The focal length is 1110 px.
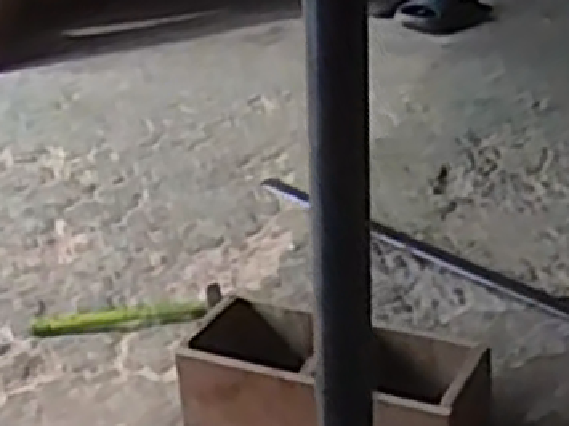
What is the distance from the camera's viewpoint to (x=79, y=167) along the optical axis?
180.1 centimetres

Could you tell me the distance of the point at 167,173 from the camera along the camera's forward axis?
1.771 metres

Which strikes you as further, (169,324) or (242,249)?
(242,249)

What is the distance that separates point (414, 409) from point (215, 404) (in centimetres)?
22.1

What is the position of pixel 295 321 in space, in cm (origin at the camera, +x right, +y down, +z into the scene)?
(1.2, 11.5, 118.0)

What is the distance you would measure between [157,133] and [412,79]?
48.1 centimetres

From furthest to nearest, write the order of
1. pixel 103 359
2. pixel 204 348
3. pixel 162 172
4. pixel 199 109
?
pixel 199 109 → pixel 162 172 → pixel 103 359 → pixel 204 348

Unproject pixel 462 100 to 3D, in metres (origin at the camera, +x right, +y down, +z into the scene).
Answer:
(0.313, -0.199, 1.949)

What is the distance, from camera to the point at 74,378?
4.244 ft

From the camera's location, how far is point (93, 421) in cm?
120.8

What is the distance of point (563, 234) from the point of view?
4.924 ft

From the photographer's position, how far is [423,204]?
159.8cm

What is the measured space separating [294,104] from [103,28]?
0.625 metres

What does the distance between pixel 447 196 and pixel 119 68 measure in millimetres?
819

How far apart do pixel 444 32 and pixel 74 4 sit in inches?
30.33

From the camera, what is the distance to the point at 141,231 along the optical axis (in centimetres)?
161.5

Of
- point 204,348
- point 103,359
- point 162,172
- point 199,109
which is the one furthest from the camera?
point 199,109

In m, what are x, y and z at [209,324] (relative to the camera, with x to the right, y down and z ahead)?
(-0.078, 0.115, 1.154)

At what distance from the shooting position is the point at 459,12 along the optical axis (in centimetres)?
233.4

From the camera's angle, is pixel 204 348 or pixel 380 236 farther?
pixel 380 236

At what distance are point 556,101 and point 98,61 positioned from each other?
2.940 feet

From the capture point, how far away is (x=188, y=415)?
114.4 centimetres
